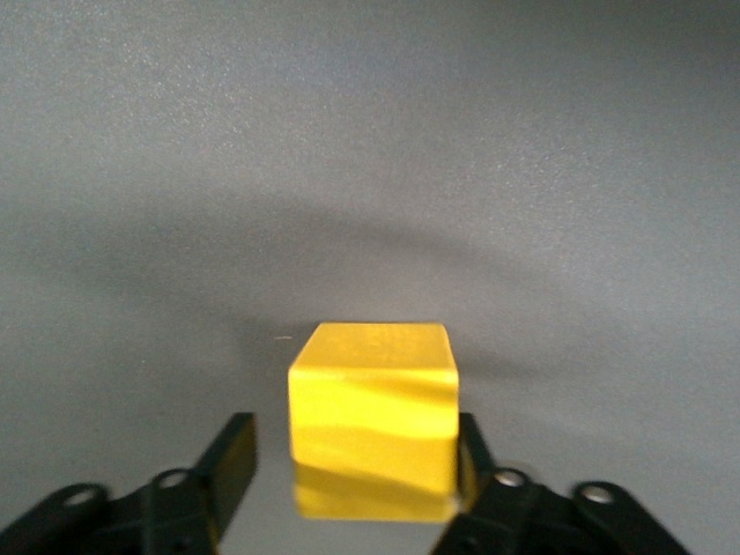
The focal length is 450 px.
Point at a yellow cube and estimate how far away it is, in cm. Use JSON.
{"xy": [374, 387], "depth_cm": 12.6}
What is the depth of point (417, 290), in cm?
17.7
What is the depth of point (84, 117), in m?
0.17
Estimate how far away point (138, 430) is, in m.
0.19
